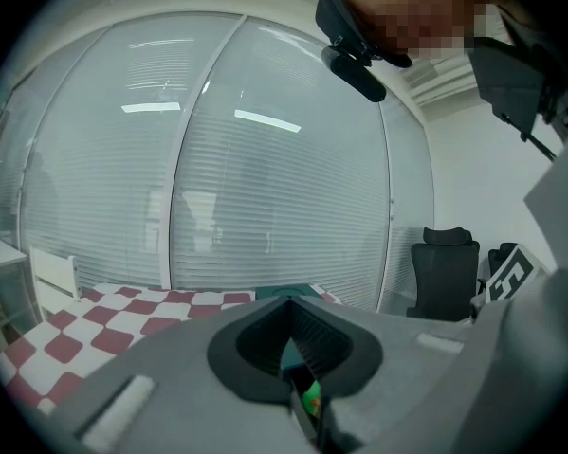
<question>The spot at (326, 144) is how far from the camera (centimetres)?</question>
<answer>56.6</answer>
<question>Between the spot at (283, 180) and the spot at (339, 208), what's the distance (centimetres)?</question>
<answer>28.5</answer>
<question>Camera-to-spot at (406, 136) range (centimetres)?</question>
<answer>84.9</answer>
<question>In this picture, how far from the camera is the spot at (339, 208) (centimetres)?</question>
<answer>60.6</answer>
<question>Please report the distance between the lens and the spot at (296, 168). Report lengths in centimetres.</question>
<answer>52.4</answer>
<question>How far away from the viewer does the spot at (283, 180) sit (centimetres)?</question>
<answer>50.9</answer>
